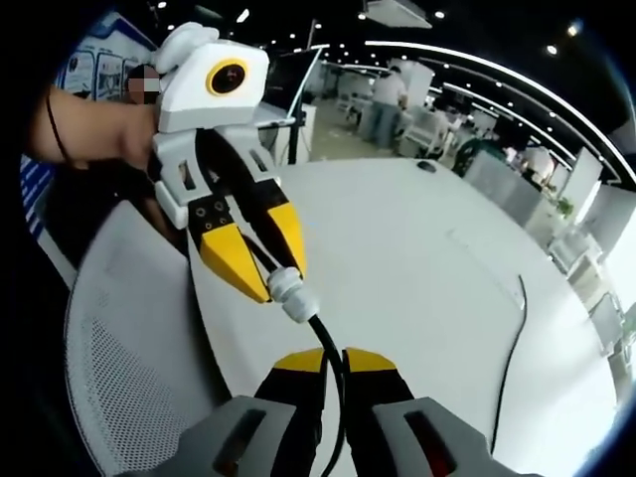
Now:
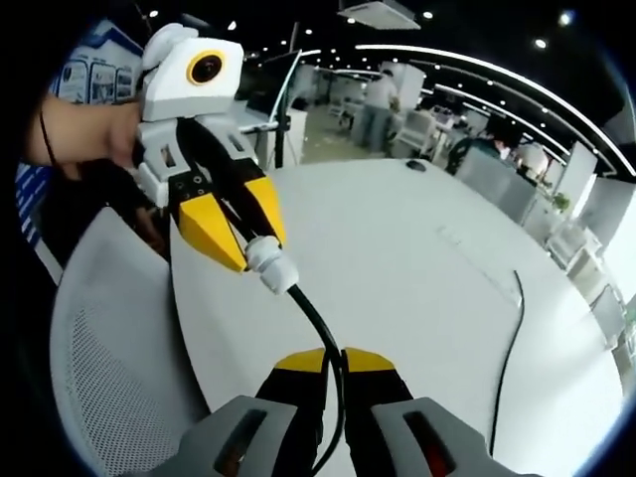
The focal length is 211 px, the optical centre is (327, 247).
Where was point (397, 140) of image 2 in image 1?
[404, 138]
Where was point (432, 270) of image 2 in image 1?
[443, 272]
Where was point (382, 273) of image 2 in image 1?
[397, 274]
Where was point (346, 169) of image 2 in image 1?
[359, 168]
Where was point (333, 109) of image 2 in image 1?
[341, 104]
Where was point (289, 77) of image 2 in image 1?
[307, 75]
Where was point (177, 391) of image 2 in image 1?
[201, 389]
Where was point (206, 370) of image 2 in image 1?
[232, 368]
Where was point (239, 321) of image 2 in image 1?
[265, 319]
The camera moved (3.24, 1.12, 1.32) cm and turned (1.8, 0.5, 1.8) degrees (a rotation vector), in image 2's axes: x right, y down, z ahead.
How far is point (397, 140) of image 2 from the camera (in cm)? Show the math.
Match in image 1: (404, 138)
Lens distortion: too large to triangulate
Depth: about 274.0 cm
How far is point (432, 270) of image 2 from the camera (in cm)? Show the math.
Match in image 1: (443, 272)
Lens distortion: too large to triangulate
Depth: about 38.2 cm
